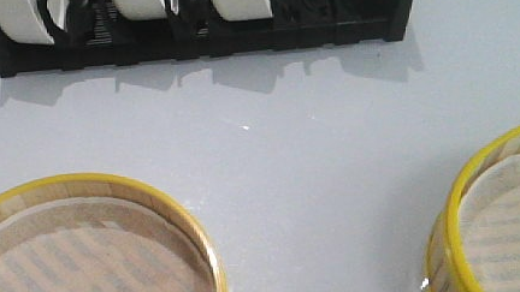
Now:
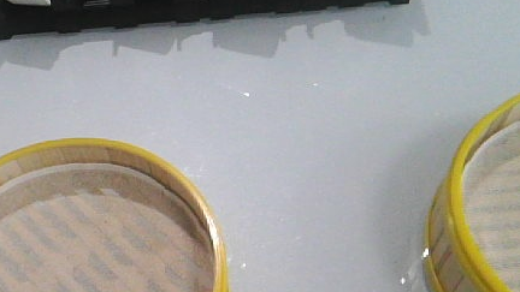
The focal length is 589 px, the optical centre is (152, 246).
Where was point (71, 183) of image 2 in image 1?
[74, 216]
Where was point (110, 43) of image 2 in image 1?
[112, 80]
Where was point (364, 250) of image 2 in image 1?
[363, 281]
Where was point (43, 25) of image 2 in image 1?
[47, 63]
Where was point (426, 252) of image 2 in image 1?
[426, 283]
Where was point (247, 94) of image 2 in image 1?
[246, 128]
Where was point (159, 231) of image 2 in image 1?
[161, 263]
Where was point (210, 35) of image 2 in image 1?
[209, 72]
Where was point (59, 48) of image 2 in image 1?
[62, 85]
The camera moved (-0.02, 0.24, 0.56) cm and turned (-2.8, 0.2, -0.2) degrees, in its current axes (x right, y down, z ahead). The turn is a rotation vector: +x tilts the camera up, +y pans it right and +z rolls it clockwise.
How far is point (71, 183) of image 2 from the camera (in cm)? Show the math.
Match in image 1: (74, 216)
Lens distortion: small
Without the rotation = (74, 216) rotated by (2.8, -0.2, 0.2) degrees = (72, 187)
Disparity in y = 187 - 183 = 4 px, too small to triangulate
Depth by eye ≈ 46.0 cm
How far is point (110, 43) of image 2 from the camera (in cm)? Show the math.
Match in image 1: (112, 80)
Lens distortion: small
Without the rotation = (112, 80) rotated by (2.8, -0.2, 0.2) degrees = (110, 48)
Disparity in y = 48 - 43 = 5 px, too small to triangulate
Depth by eye ≈ 57.7 cm
